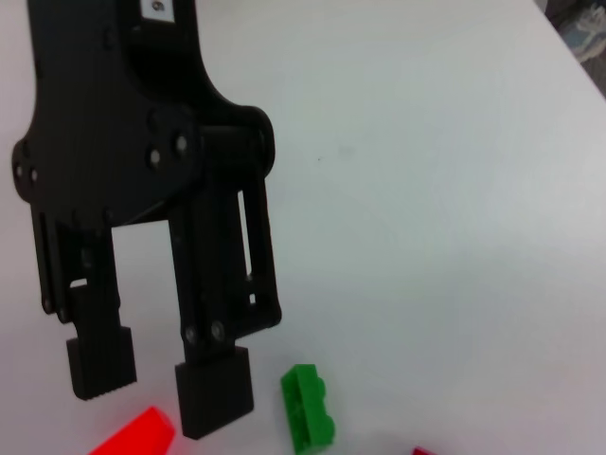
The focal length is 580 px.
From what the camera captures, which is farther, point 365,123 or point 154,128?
point 365,123

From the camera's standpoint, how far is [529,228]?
25.8 centimetres

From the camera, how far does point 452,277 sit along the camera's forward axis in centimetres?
25.2

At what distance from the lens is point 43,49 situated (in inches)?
5.08

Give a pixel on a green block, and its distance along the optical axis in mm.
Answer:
(310, 409), 219 mm

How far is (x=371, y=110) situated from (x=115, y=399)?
7.35 inches

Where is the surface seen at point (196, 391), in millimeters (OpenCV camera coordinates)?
(-21, 33, 120)

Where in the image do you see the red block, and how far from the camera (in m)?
(135, 437), 0.227 m

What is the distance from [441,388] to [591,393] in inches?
2.16

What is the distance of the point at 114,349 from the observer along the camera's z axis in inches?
6.27

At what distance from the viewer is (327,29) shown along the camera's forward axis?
1.104ft

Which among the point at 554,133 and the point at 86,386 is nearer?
the point at 86,386

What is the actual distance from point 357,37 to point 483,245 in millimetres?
146

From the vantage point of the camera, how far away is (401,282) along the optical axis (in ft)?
0.834

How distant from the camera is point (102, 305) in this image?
0.514ft

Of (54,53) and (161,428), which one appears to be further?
(161,428)

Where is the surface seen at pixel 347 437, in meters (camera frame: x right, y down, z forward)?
(0.020, 0.081, 0.226)

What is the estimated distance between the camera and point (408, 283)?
0.832 ft

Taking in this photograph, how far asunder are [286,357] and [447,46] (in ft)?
0.626
